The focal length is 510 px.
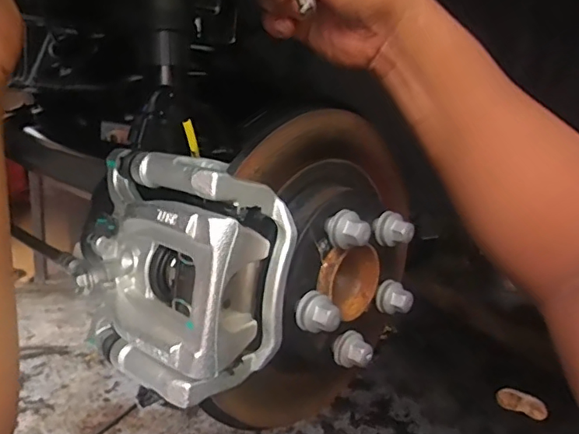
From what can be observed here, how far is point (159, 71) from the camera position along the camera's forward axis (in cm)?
50.6

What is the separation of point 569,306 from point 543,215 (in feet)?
0.212

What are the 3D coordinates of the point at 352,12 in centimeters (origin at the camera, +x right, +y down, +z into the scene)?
(4.1, -13.3, 33.3)

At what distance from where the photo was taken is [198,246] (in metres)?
0.304

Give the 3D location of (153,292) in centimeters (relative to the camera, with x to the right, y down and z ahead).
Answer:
(-9.4, 5.2, 35.4)

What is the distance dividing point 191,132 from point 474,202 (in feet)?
0.810

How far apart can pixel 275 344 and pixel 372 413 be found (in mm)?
2622

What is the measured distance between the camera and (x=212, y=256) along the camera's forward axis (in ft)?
0.977

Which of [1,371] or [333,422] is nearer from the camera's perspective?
[1,371]

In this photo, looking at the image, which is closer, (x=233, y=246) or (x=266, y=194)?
(x=233, y=246)

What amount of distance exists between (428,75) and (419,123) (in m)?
0.036

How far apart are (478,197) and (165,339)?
24.1 centimetres

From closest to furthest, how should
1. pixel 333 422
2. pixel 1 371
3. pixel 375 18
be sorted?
pixel 1 371 → pixel 375 18 → pixel 333 422

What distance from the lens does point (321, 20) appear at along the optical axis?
0.365 meters

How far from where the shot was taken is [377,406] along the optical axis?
9.084 ft

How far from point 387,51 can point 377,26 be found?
0.068 ft

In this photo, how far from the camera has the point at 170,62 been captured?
0.502m

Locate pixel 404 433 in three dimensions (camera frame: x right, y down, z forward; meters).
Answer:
(0.585, 1.104, 2.618)

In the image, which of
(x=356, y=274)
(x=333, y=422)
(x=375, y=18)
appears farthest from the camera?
(x=333, y=422)

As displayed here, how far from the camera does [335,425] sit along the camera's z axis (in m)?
2.542

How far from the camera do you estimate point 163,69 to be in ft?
1.658

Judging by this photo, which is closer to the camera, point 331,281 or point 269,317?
point 269,317

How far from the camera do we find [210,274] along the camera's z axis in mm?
299
